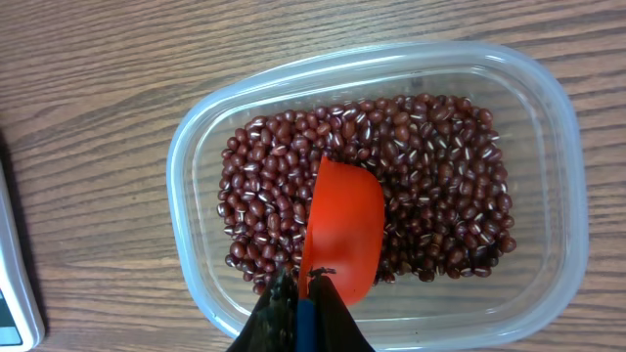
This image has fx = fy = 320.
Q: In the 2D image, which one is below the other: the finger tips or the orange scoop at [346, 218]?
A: The finger tips.
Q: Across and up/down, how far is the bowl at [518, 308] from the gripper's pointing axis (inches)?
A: 3.1 in to the right, then 1.0 in down.
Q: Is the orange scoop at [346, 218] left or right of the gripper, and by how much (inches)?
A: 0.5 in to the right.
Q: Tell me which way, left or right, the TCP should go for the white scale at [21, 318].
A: Left.
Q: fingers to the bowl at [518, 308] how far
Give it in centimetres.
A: 8.5 cm.
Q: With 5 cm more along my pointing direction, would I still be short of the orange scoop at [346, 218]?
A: No.
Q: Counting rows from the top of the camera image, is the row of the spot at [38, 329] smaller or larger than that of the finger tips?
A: Larger.
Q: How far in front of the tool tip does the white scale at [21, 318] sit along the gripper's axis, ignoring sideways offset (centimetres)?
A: 9.5 cm.
